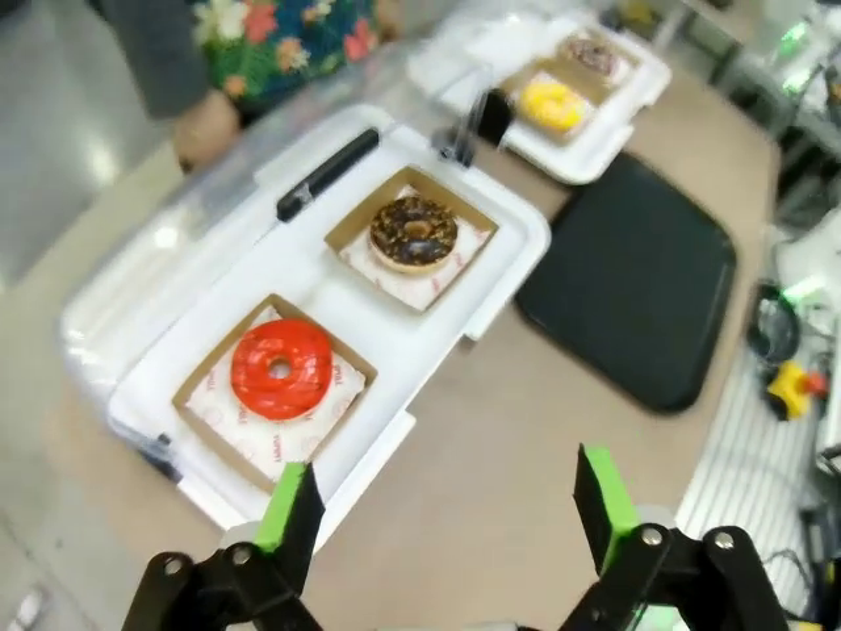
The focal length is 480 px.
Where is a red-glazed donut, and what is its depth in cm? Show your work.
Location: (296, 342)
Edge pixels: (231, 370), (331, 370)
Size in pixels = 331 − 231 = 100 px
Real size ≈ 9.1 cm
Distance from the camera = focal length × real size ÷ size in pixels = 480 × 9.1 ÷ 100 = 43.7 cm
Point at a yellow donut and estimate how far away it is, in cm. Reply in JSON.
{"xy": [553, 105], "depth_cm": 60.7}
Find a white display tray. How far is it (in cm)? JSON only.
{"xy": [503, 45], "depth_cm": 50.7}
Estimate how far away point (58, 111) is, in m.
1.544
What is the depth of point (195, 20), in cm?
44.8
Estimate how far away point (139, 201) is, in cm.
140.5
